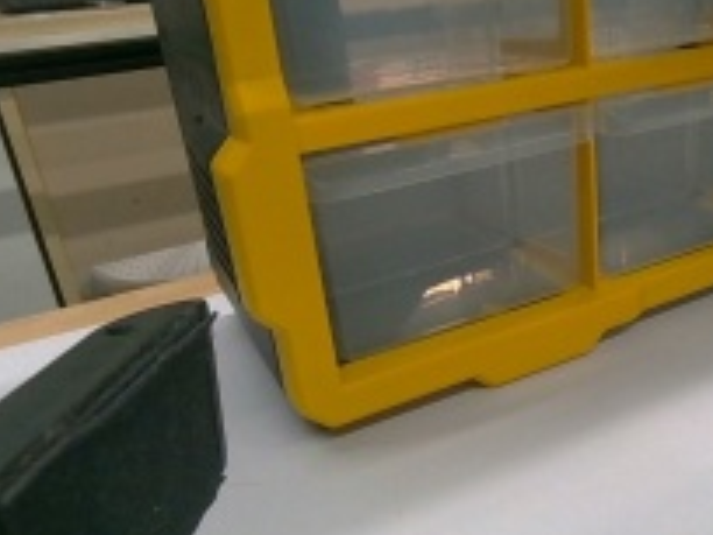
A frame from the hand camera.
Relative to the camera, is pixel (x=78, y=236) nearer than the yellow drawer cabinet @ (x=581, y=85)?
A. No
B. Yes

A

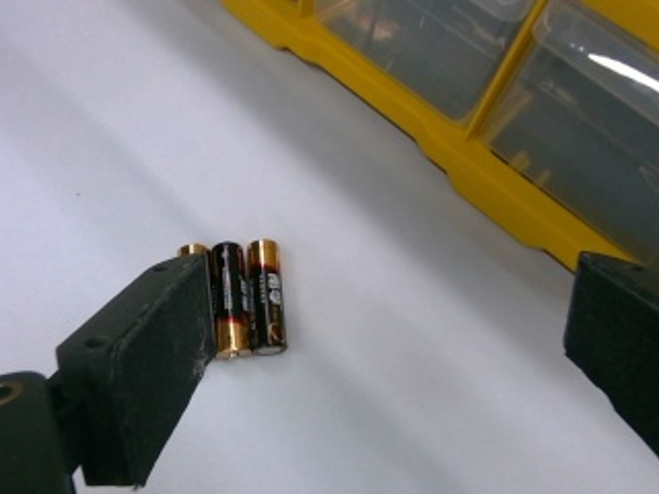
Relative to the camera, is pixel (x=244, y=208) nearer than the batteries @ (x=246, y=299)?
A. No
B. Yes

A

